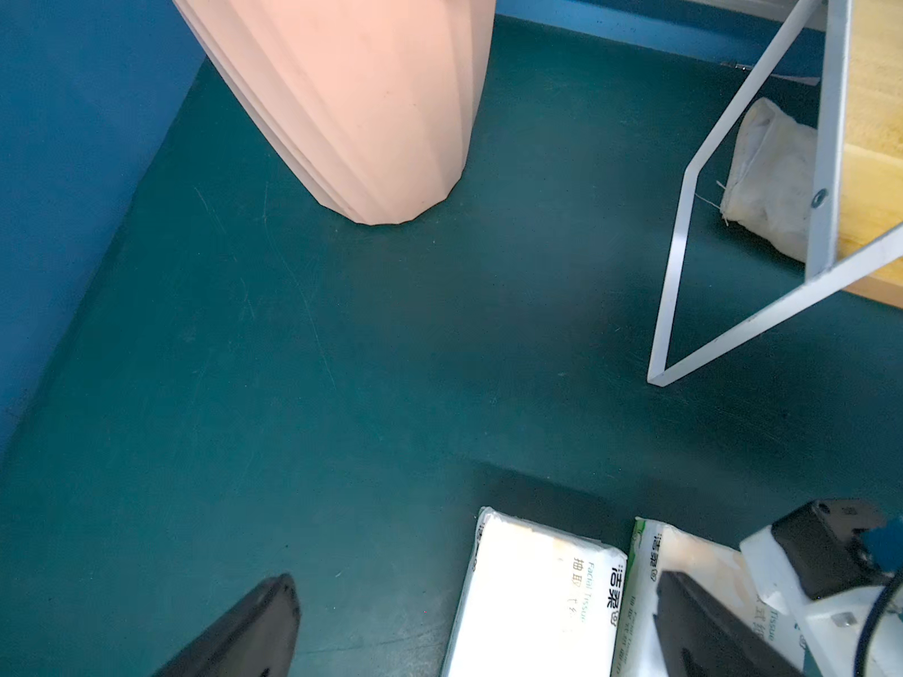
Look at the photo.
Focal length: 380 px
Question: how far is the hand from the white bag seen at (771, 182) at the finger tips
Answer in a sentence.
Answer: Measured from the fingertips, the white bag seen at (771, 182) is 38.9 centimeters away.

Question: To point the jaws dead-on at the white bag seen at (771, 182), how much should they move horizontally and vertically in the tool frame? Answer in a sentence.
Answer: To line the gripper up with the white bag seen at (771, 182) in its own frame, it should move 25.3 centimeters to the right and 6.5 centimeters up.

